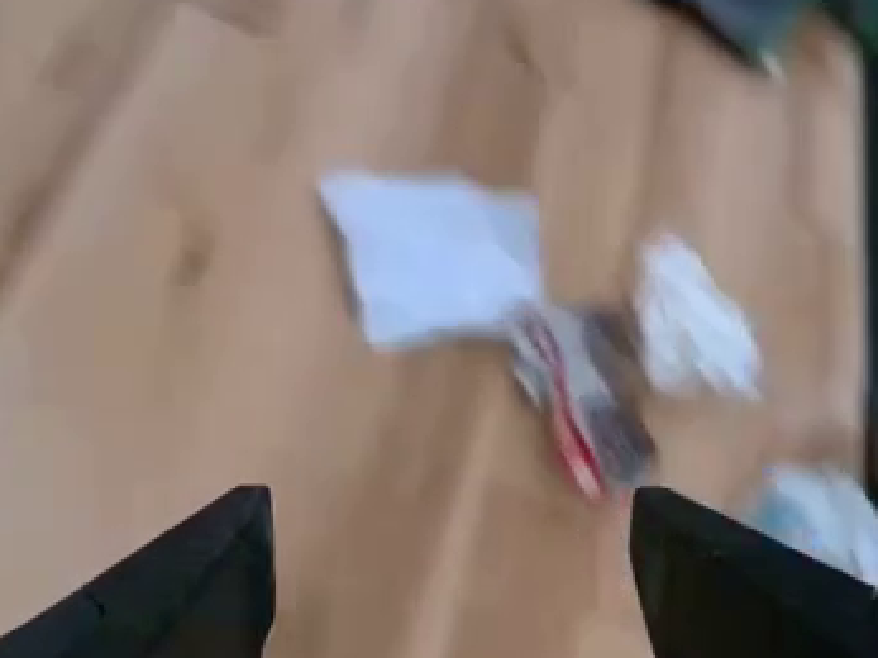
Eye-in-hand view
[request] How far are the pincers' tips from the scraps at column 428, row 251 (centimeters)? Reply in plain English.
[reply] The gap from the gripper tips to the scraps at column 428, row 251 is around 23.3 centimetres.
